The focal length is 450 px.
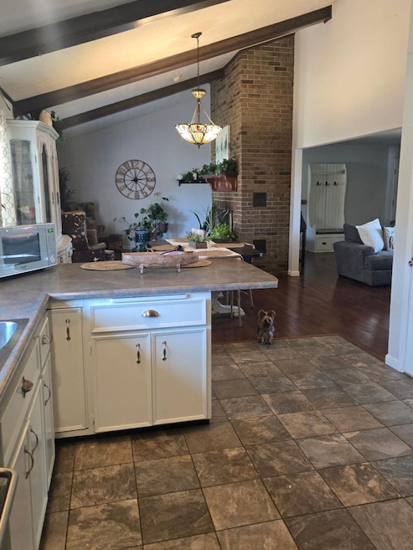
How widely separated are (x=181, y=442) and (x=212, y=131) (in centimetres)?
444

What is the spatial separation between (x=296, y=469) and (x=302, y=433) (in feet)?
1.19

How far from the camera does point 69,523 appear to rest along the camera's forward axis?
196 cm

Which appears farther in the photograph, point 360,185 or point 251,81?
point 360,185

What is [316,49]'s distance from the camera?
6.21 m

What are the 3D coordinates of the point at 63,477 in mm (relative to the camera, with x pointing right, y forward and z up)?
(-700, 2269, -994)

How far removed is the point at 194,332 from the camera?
8.23ft

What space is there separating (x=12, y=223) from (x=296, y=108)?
15.6 feet

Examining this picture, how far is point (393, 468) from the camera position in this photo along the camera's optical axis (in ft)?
7.47

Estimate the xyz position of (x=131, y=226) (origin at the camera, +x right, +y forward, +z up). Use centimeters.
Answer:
(-152, 935, 100)

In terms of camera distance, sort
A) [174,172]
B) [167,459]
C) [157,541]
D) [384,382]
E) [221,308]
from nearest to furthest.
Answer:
1. [157,541]
2. [167,459]
3. [384,382]
4. [221,308]
5. [174,172]

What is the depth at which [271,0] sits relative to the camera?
15.7ft

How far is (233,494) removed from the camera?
212 cm

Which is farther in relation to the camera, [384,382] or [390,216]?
[390,216]

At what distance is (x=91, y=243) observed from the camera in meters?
7.48

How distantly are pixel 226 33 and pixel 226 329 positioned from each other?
366 cm

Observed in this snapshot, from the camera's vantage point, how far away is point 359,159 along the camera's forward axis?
9.39m

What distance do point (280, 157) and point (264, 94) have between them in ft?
3.26

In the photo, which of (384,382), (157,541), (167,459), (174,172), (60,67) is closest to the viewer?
(157,541)

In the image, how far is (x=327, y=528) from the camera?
6.19 ft

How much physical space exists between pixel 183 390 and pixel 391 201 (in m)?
8.34

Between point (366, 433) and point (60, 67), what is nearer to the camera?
point (366, 433)

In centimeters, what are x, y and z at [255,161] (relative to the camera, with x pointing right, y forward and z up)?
(75, 695, 176)
